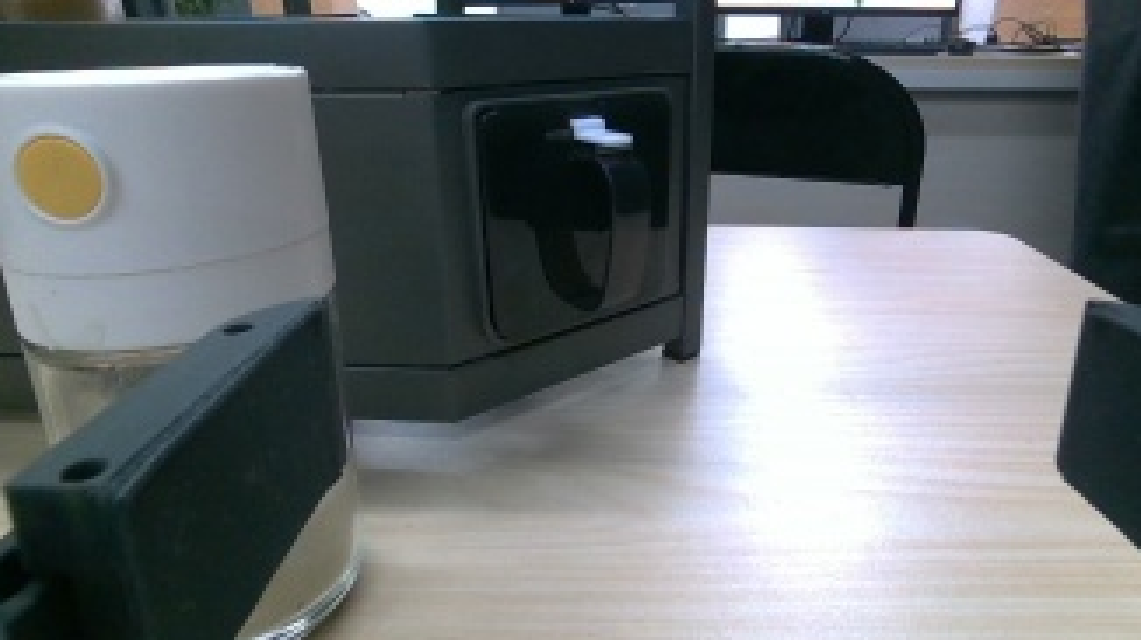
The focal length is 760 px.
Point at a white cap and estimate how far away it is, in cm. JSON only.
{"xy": [148, 162], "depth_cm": 12.1}
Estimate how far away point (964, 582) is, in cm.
16.2
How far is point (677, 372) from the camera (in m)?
0.27
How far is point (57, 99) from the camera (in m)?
0.12
